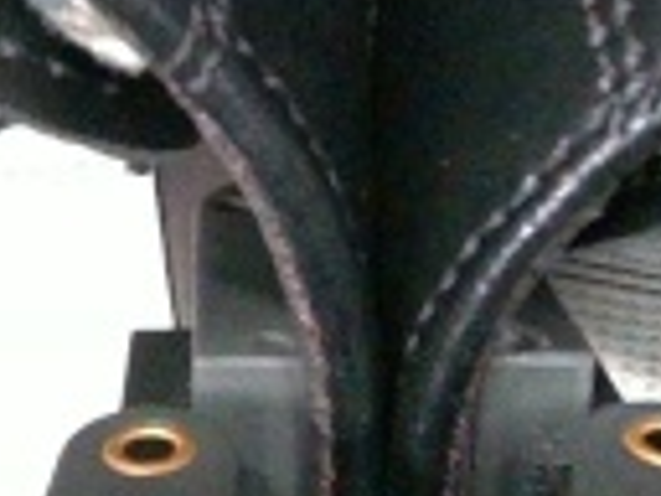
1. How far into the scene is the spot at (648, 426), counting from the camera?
7.8 centimetres.
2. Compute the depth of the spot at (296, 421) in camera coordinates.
7.9 centimetres.
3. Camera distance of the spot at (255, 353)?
7.9 centimetres.
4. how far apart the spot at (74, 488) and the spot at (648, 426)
3.8 centimetres.
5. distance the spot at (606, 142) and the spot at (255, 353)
2.8 centimetres.
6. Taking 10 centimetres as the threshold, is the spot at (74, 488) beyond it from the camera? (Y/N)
N.
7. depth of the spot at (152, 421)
7.6 centimetres.
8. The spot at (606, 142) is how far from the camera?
6.4 centimetres.
